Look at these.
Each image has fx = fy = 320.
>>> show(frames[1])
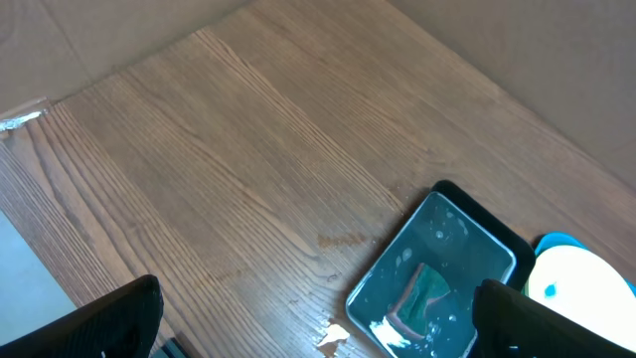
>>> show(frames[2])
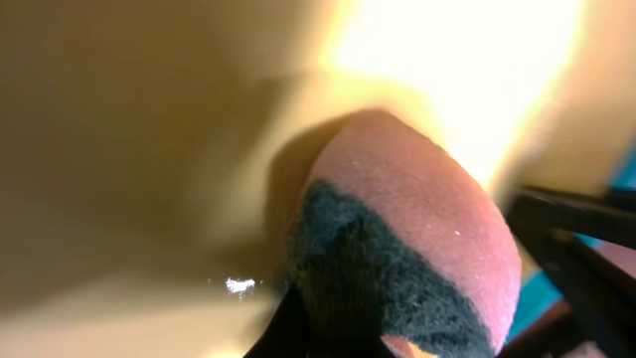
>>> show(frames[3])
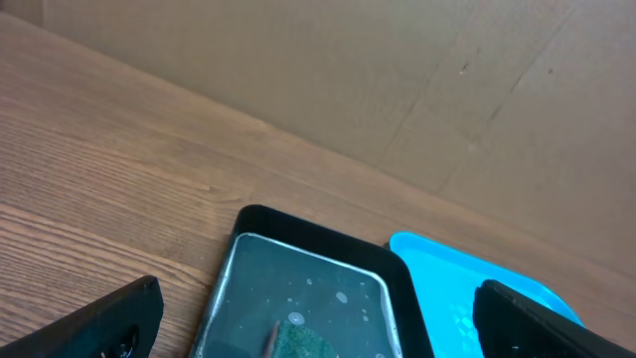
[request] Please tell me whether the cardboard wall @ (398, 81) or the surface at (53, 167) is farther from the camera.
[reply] the cardboard wall @ (398, 81)
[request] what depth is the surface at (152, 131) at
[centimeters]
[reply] about 43.1 cm
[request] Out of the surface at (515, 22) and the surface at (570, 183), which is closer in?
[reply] the surface at (515, 22)
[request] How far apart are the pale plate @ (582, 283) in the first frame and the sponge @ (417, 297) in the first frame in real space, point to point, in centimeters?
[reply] about 28.5 cm
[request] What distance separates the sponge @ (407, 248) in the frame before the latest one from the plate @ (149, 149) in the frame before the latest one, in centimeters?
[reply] about 5.5 cm
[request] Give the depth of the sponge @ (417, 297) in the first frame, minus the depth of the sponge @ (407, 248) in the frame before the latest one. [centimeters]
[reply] 39.3 cm
